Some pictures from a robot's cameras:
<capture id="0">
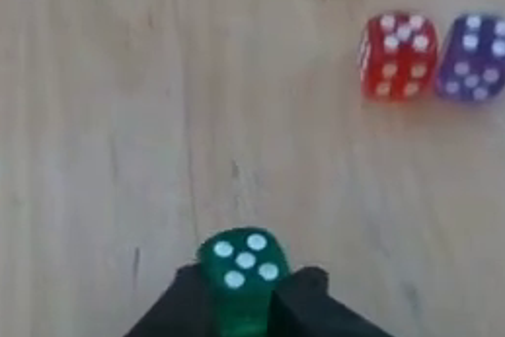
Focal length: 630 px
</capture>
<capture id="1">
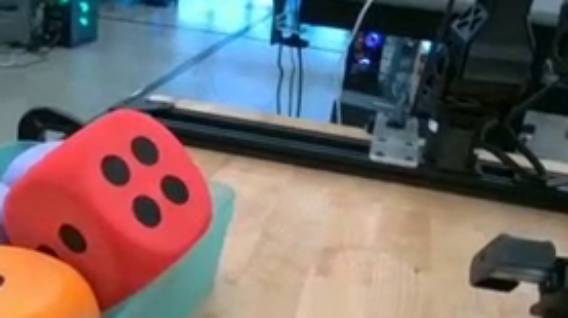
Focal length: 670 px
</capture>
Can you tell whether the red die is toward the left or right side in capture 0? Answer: right
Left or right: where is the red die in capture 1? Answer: left
